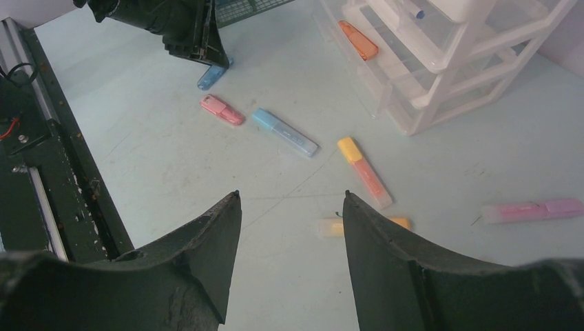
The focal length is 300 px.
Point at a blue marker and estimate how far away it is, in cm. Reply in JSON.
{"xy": [264, 118], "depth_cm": 46.6}
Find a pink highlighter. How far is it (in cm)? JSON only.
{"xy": [211, 103], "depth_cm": 49.4}
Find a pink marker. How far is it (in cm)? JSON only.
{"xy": [565, 208], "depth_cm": 36.9}
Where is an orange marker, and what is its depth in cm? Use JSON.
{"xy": [368, 49], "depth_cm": 42.1}
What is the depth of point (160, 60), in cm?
57.1
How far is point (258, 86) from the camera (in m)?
0.519
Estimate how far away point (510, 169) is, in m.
0.412
